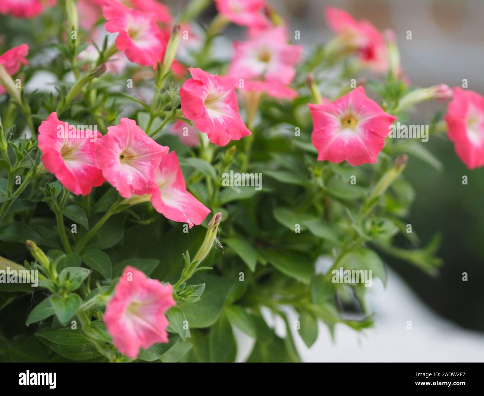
- Can you estimate how long the green leaf near (69, 343) is in mm?
- about 52 millimetres
- 20 millimetres of clearance, enough for the flower trumpet shape near (138, 312)? Yes or no?
- no
- what is distance between the flower trumpet shape near (138, 312) and the small green leaf near (65, 306)
[mm]
- about 54 millimetres
- Determine the physical width of the green leaf near (69, 343). [mm]
- about 22 millimetres
- To pick up the small green leaf near (65, 306), how wide is it across in mm?
- about 19 millimetres
- Which is nearer in depth, the green leaf near (69, 343) or the flower trumpet shape near (138, 312)?
- the flower trumpet shape
- In this picture, how far from the camera is the small green leaf near (65, 306) in mm?
- about 508 millimetres
